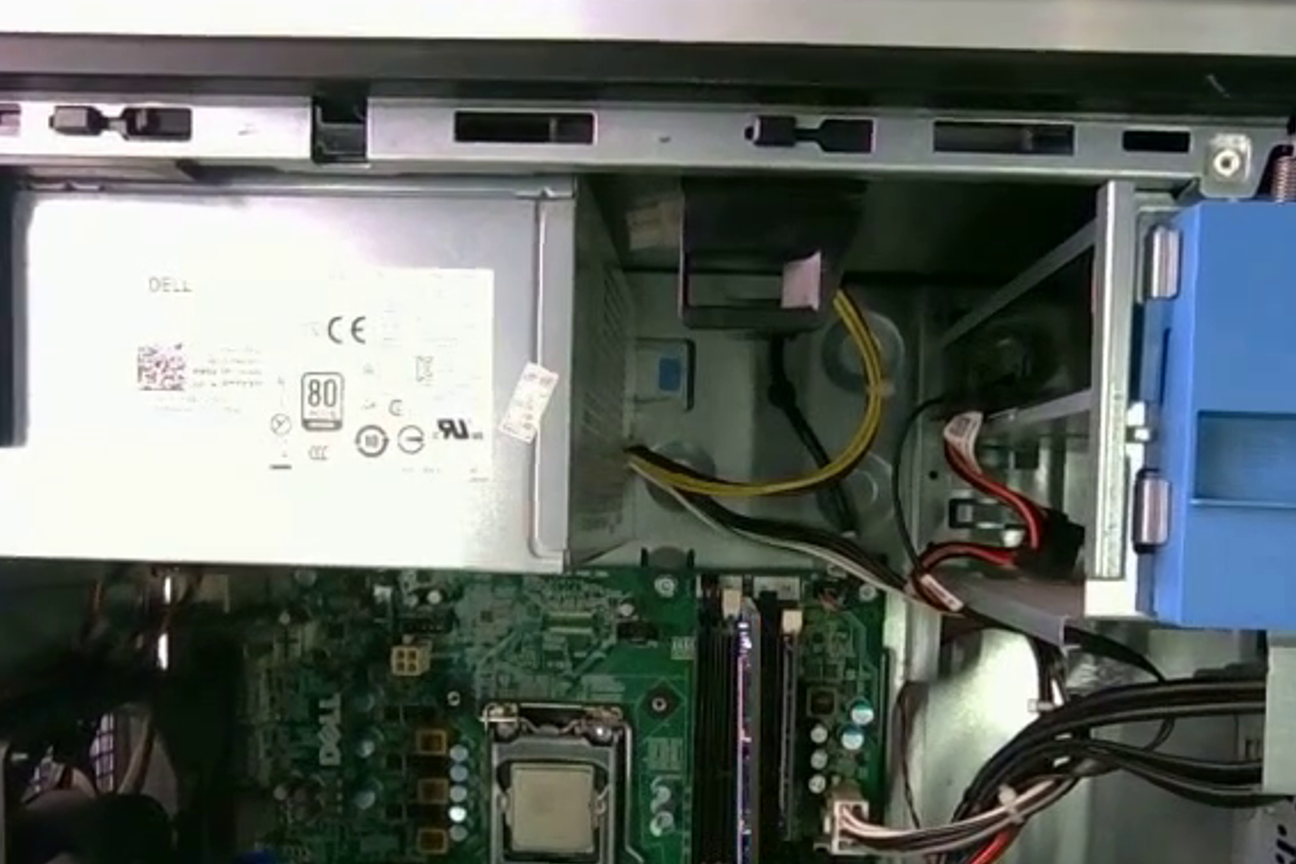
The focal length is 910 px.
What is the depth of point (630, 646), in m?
0.331
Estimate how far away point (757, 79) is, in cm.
16.9
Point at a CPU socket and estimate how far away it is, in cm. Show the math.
Pixel: (561, 761)
Edges: (493, 793), (619, 796)
Size in pixels = √((619 - 493)² + (796 - 793)²) = 126 px
Actual size ≈ 4.5 cm
Distance from the camera = focal length · actual size / size in pixels = 910 · 4.5 / 126 = 32.5 cm
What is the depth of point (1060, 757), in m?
0.271
